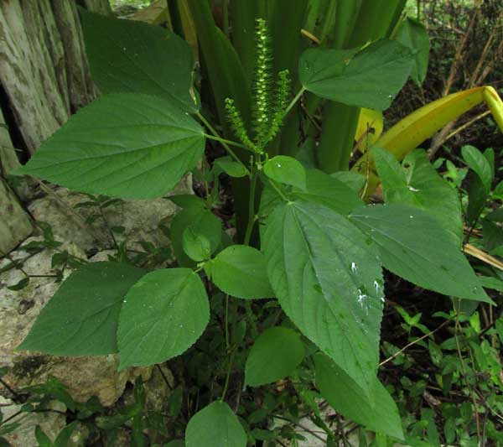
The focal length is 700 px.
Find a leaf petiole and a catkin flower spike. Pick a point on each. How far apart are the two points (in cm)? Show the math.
Leaf petiole: at (221, 141), depth: about 47.1 cm
Catkin flower spike: at (261, 84), depth: about 45.8 cm
Difference in the image plane: about 4.5 cm
Depth difference = 47.1 - 45.8 = 1.3 cm
Total distance = sqrt(difference in the image plane^2 + depth difference^2) = sqrt(4.5^2 + 1.3^2) = 4.7 cm
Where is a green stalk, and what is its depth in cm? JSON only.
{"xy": [251, 207], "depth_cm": 50.5}
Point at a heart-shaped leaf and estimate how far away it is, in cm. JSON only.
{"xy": [121, 148], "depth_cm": 45.0}
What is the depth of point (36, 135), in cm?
71.4
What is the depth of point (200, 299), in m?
0.481
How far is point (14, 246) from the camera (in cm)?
67.6
